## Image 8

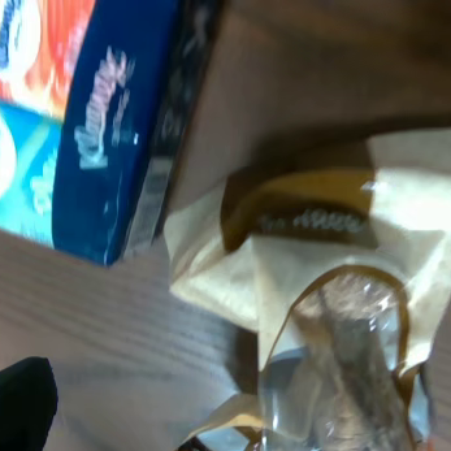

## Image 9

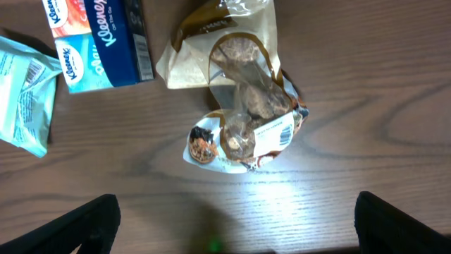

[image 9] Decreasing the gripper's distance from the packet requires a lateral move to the left.
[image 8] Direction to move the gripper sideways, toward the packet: right.
